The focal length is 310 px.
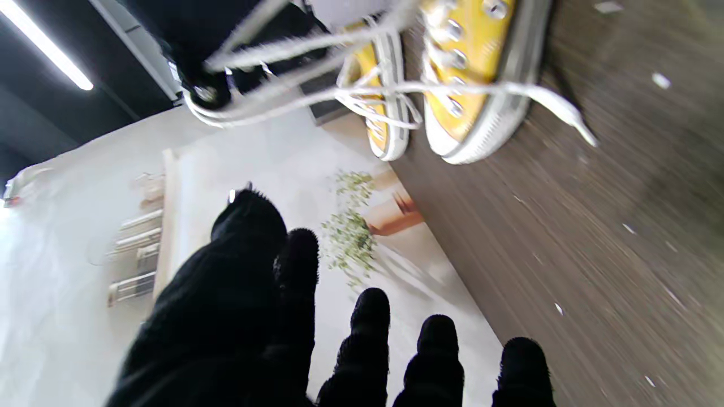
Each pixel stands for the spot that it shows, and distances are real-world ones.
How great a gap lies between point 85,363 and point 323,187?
0.554m

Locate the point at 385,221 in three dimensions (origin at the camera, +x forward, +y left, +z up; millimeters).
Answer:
(605, -68, -5)

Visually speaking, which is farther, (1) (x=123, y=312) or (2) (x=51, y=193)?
(2) (x=51, y=193)

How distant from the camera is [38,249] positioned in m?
0.734

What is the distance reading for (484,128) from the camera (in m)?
0.209

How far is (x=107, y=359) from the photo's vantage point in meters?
0.550

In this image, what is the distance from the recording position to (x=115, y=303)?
61.0cm

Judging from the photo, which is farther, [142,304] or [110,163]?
[110,163]

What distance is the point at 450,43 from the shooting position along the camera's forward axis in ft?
0.596

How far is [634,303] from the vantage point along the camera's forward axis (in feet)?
0.584

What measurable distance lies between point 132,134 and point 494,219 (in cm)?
103.8

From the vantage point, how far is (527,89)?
0.175 meters

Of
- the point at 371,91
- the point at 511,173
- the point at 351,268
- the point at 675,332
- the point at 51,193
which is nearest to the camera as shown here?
the point at 675,332

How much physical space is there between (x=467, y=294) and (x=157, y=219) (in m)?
0.688

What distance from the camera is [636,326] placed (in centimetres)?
18.2

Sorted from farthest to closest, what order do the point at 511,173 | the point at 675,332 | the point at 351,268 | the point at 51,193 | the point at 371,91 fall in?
1. the point at 51,193
2. the point at 351,268
3. the point at 371,91
4. the point at 511,173
5. the point at 675,332

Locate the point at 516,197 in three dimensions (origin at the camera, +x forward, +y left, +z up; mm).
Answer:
(257, -139, 18)

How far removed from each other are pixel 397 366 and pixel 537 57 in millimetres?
429

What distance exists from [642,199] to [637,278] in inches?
1.92

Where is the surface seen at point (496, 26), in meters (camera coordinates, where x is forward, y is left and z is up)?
(0.154, -0.074, 0.097)

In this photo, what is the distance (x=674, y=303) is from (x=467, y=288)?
0.353 m

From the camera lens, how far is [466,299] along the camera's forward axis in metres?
0.492
